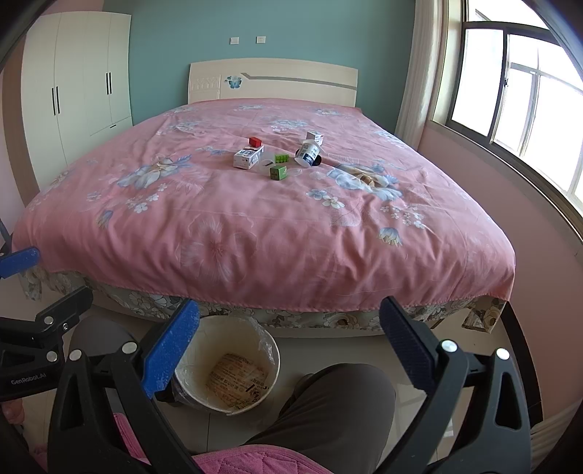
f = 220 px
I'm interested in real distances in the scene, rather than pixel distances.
pixel (336,349) / pixel (227,323) distance	0.463 m
bottle pixel	(307,153)
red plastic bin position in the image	not in view
the white box at pixel (248,159) depth	0.569 m
the bin depth value	0.435 m
